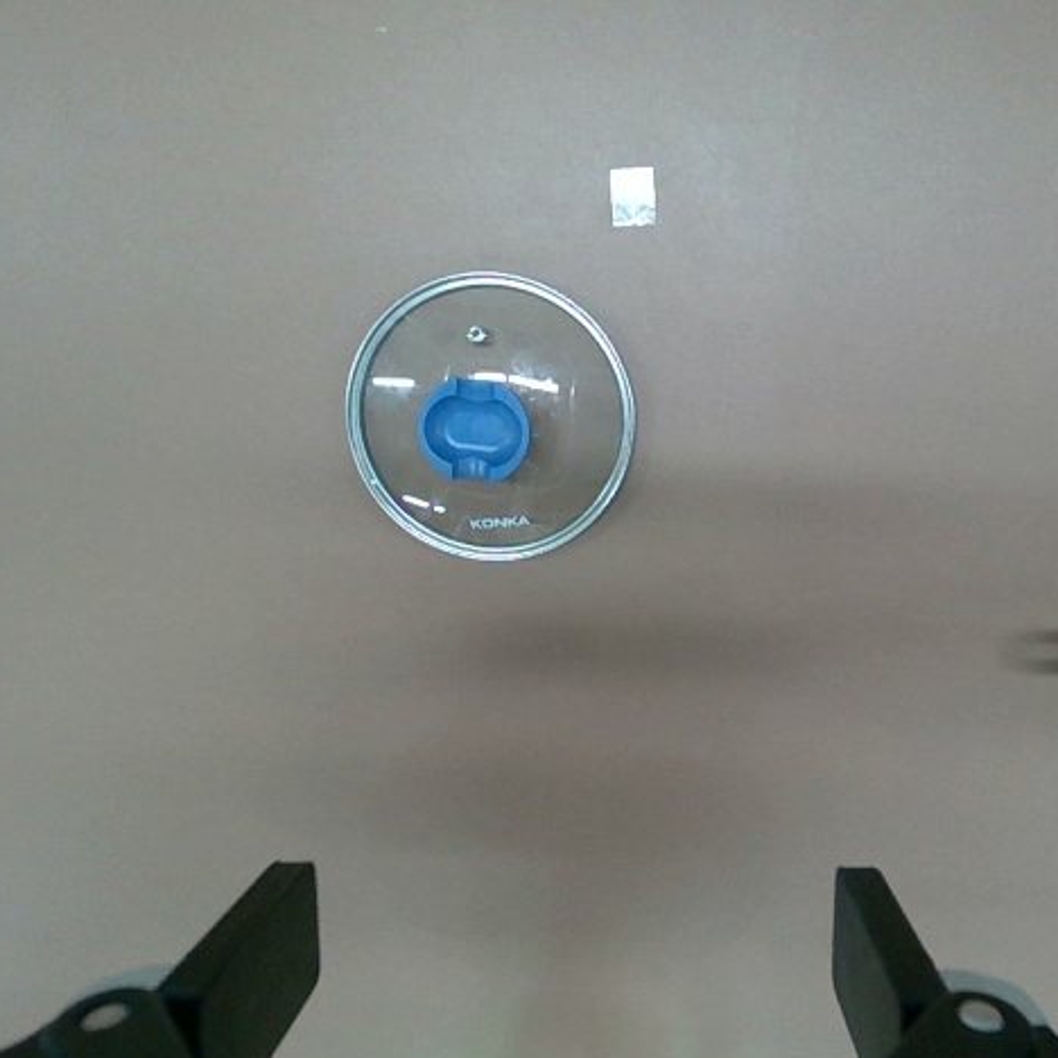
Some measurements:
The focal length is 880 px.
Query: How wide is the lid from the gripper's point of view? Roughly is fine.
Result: Roughly 7 inches.
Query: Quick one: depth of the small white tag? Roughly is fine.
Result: I'd say 19 inches.
